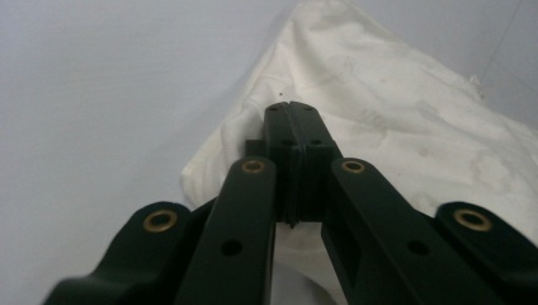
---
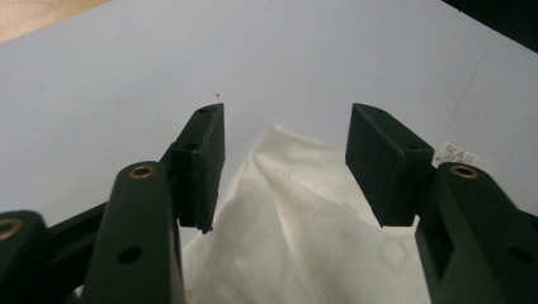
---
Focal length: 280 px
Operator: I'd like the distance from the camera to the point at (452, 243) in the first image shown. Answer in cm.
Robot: 6cm.
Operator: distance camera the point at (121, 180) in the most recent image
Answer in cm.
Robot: 7cm.
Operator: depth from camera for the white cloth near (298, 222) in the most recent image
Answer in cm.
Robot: 18cm.
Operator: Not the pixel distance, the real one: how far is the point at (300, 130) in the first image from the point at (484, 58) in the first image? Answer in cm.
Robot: 17cm.
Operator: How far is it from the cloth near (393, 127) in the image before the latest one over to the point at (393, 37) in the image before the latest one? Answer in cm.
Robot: 7cm.
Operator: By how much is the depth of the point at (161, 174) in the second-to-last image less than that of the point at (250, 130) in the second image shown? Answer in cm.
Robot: 9cm.
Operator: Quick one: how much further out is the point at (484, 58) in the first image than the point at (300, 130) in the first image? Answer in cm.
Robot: 9cm.
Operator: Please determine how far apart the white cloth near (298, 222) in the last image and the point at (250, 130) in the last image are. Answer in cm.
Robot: 7cm.
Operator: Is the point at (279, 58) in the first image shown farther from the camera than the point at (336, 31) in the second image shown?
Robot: Nope.
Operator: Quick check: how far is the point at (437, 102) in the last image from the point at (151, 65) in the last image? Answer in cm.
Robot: 25cm.
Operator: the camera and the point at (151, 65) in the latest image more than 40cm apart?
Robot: Nope.
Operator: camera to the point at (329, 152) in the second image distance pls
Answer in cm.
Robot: 21cm.
